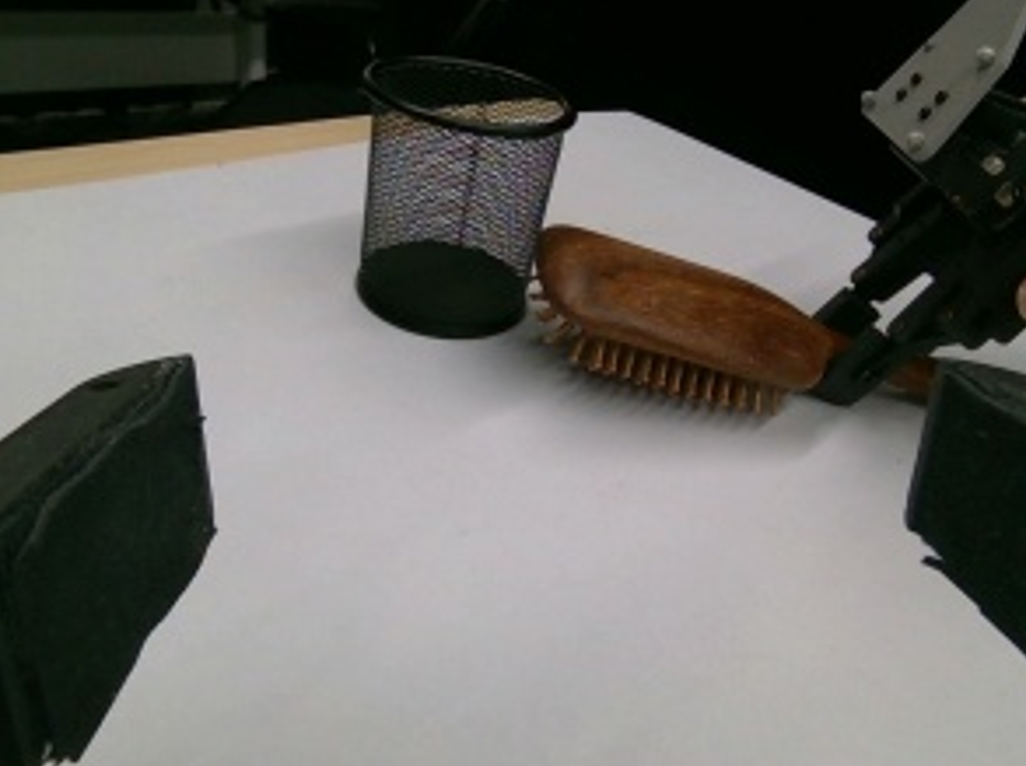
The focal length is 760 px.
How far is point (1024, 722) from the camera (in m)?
0.234
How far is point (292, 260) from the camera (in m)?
0.377
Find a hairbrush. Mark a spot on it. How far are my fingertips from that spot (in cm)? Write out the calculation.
Where the fingertips would meet: pixel (578, 401), depth: about 11.2 cm
Hairbrush: pixel (681, 309), depth: about 31.5 cm
Forward = object depth - fingertip depth = 31.5 - 11.2 = 20.3 cm
Right of the fingertips: about 6.1 cm
Down from the fingertips: about -3.5 cm
Straight-line distance = sqrt(forward^2 + right^2 + down^2) = sqrt(20.3^2 + 6.1^2 + (-3.5)^2) = 21.5 cm
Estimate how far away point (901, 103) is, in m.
0.290
